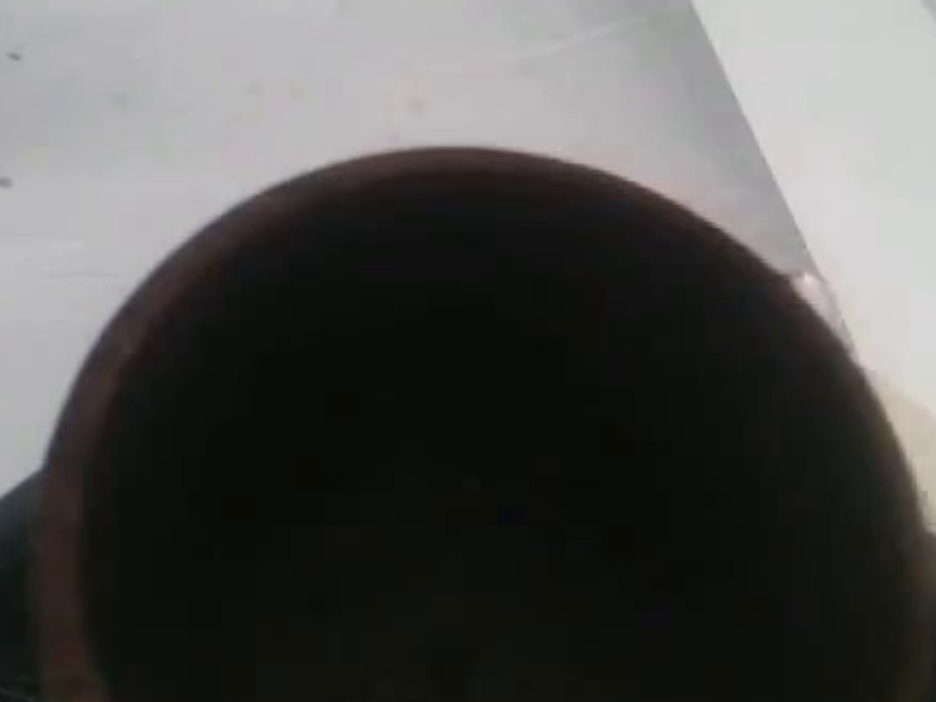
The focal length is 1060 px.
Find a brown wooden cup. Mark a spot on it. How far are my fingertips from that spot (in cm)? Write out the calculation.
Where the fingertips would meet: pixel (439, 519), depth: about 12.0 cm
Brown wooden cup: pixel (483, 500), depth: about 13.2 cm
Forward = object depth - fingertip depth = 13.2 - 12.0 = 1.2 cm
Right of the fingertips: about 0.6 cm
Down from the fingertips: about 0.1 cm
Distance = sqrt(forward^2 + right^2 + down^2) = sqrt(1.2^2 + 0.6^2 + 0.1^2) = 1.3 cm
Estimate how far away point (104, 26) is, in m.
0.59
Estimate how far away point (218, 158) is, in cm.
61.2
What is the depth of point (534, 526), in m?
0.13
